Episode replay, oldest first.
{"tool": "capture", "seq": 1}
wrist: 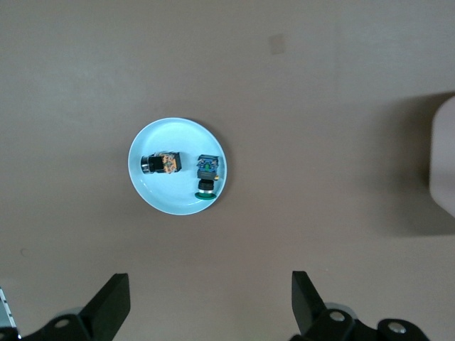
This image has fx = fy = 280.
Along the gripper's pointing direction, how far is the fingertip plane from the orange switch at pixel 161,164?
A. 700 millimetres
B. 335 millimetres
B

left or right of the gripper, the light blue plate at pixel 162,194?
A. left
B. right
A

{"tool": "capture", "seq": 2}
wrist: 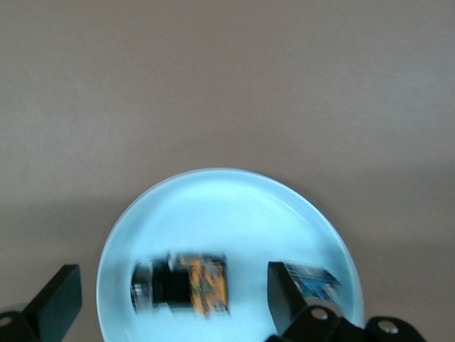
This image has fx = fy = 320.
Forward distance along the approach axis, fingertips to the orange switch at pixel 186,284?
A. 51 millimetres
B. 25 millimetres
A

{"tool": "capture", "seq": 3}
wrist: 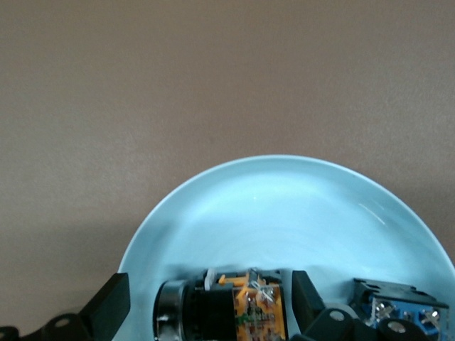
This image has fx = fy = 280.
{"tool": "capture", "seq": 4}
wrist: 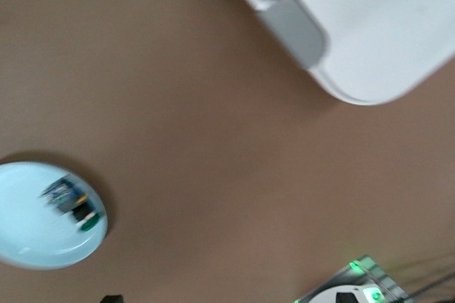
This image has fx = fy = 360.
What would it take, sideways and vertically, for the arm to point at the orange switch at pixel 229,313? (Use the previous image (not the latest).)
Right by 11 millimetres; down by 5 millimetres

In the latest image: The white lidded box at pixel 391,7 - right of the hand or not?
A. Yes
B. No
A

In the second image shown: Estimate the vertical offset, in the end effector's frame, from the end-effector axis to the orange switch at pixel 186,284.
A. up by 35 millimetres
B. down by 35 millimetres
B

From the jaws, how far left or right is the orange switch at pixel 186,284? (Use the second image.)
Right by 4 millimetres

